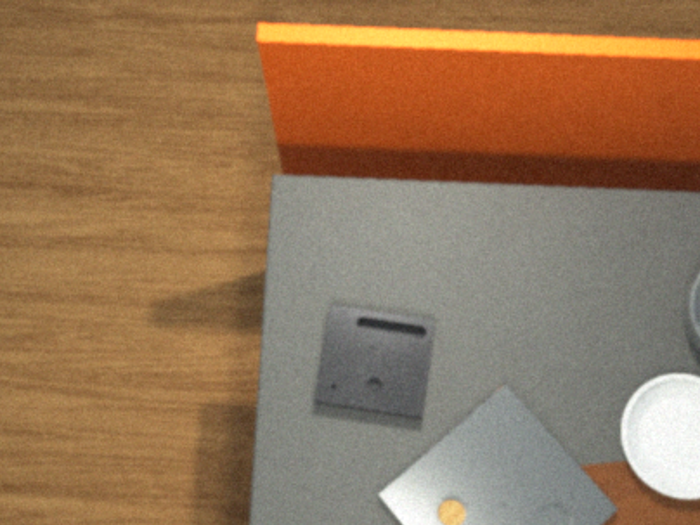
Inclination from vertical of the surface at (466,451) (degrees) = 90
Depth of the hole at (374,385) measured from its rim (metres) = 0.010
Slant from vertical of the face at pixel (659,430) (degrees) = 90
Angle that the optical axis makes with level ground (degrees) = 75
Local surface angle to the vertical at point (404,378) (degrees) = 90
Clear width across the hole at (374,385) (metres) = 0.017
